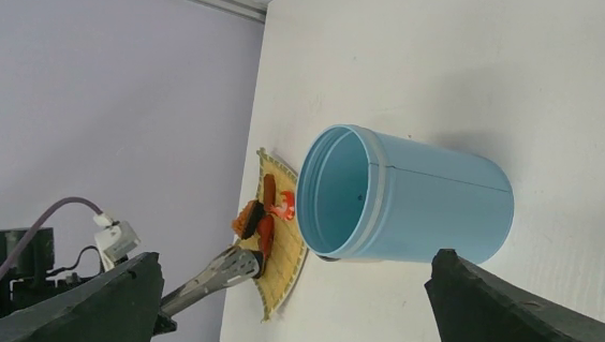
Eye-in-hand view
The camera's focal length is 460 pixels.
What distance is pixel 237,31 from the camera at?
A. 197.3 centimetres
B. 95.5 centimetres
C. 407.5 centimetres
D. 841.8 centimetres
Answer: B
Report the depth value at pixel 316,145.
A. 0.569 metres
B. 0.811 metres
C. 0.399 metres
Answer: C
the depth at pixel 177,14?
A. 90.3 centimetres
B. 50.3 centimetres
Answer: A
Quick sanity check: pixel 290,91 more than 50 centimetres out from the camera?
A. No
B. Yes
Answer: B
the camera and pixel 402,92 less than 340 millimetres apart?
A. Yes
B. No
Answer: B
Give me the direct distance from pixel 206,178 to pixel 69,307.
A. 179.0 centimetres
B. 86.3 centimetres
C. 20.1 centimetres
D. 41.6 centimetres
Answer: B
